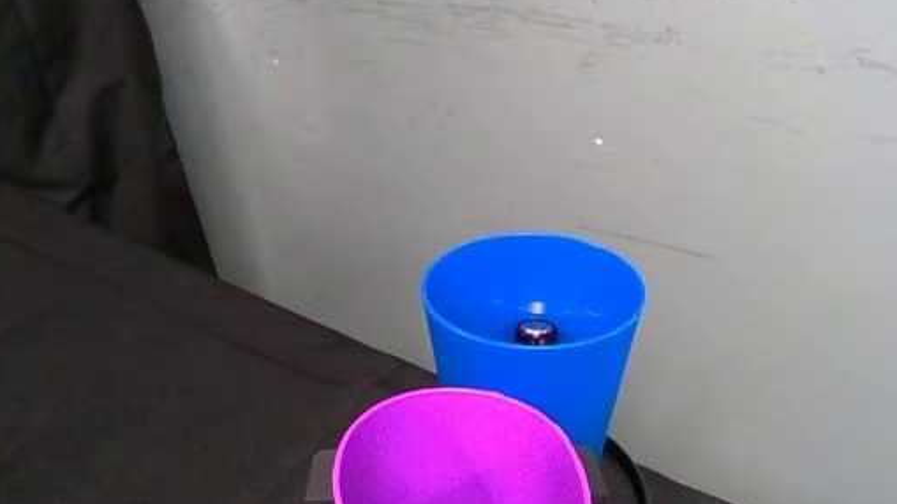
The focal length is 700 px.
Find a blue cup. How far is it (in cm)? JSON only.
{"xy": [489, 286], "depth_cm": 22.5}
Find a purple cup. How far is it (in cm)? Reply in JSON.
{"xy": [462, 490], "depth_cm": 16.3}
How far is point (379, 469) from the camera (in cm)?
15.8
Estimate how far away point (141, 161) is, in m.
0.890
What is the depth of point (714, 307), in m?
0.627
